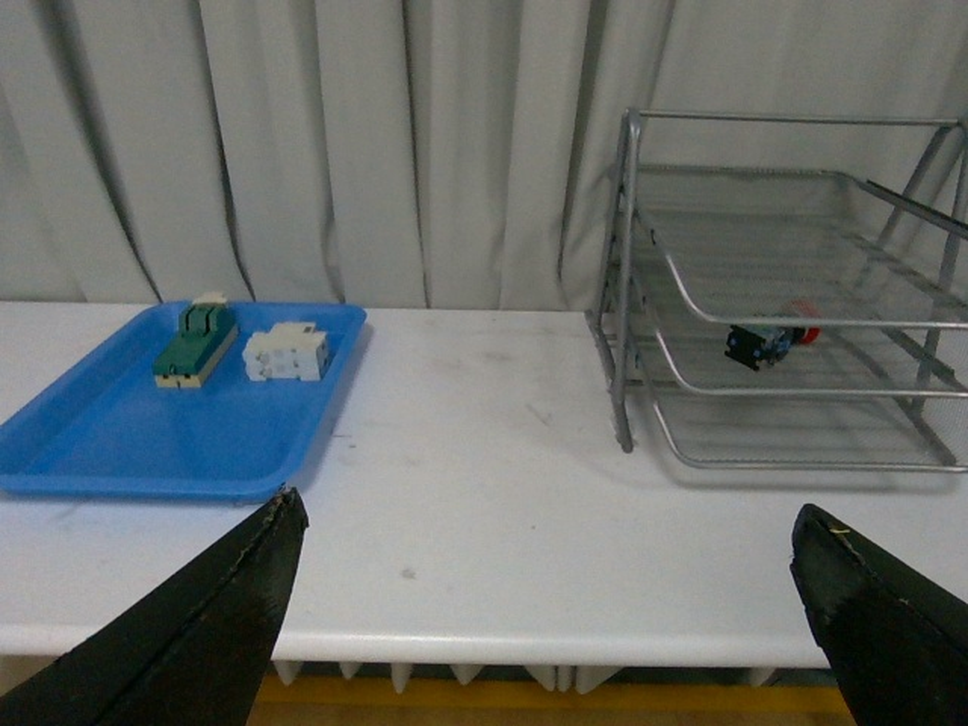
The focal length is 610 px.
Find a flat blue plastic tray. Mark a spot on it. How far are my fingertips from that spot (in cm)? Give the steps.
Where the fingertips would meet: at (536, 499), depth ≈ 10.2 cm
Flat blue plastic tray: at (89, 439), depth ≈ 54.1 cm
Ahead = object depth − fingertip depth = 54.1 − 10.2 = 43.9 cm
Right of the fingertips ≈ -36.5 cm
Down from the fingertips ≈ 4.0 cm
Total distance = √(ahead² + right² + down²) = √(43.9² + (-36.5)² + 4.0²) = 57.2 cm
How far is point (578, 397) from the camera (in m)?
0.612
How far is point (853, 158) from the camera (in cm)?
64.9
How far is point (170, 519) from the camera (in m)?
0.460
